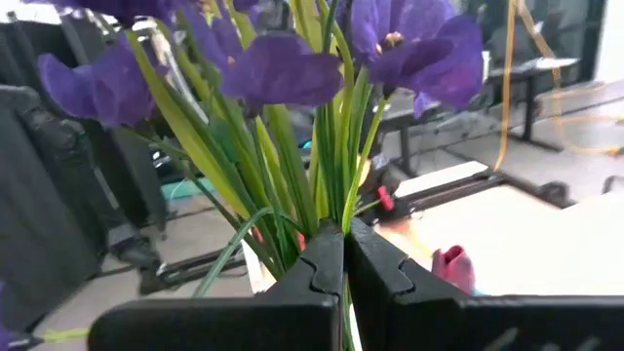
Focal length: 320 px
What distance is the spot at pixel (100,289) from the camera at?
2.10 m
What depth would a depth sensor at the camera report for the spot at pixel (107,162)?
2.43 m
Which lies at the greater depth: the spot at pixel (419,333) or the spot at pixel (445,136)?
the spot at pixel (445,136)
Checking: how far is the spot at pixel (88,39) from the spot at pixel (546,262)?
2.84 m
